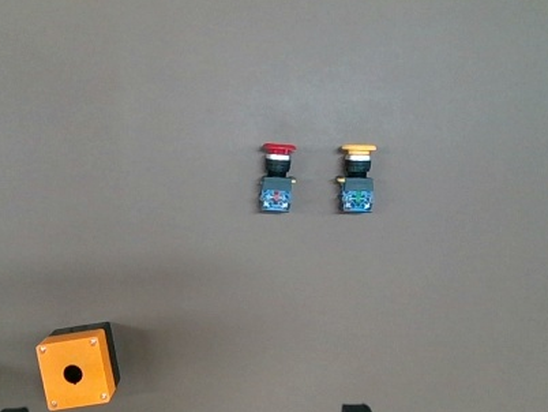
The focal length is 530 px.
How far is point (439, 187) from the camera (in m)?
0.623
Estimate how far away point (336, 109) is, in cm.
61.7
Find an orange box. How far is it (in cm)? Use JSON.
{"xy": [77, 360], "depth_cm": 58.8}
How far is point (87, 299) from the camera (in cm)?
64.4
